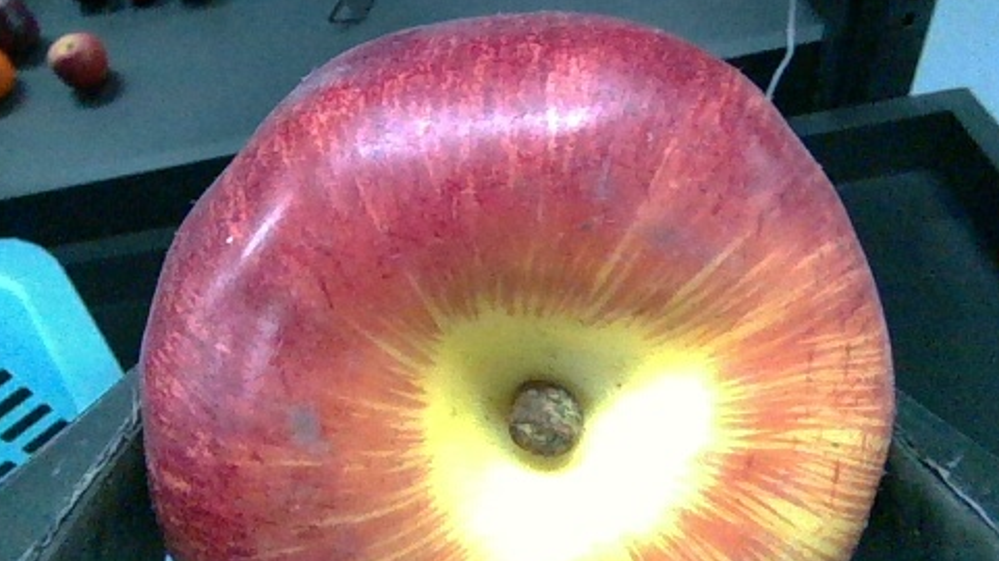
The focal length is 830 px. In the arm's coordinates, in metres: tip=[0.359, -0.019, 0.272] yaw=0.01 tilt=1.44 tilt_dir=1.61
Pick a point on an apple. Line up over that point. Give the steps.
Apple: at (526, 350)
Going straight down, the gripper lands at: (496, 378)
Error right in the image ≈ 0.006 m
Error up in the image ≈ -0.018 m (measured parallel to the ground, though from here the point appears above the landing spot)
Image right, in the arm's axes = (cos(yaw), sin(yaw)) = (cos(0.01), sin(0.01)) = (1.000, 0.010)
Image up, in the arm's axes = (-sin(yaw), cos(yaw)) = (-0.010, 1.000)
Move = error right × image right + error up × image up = 0.006 × (1.000, 0.010) + (-0.018) × (-0.010, 1.000) = (0.006, -0.018) m
Goal = tip + move = (0.359, -0.019) + (0.006, -0.018) = (0.365, -0.037) m
Distance to move = √(0.006² + (-0.018)²) = 0.019 m
Already lined up (within 0.02 m)? 0.019 < 0.02, so yes
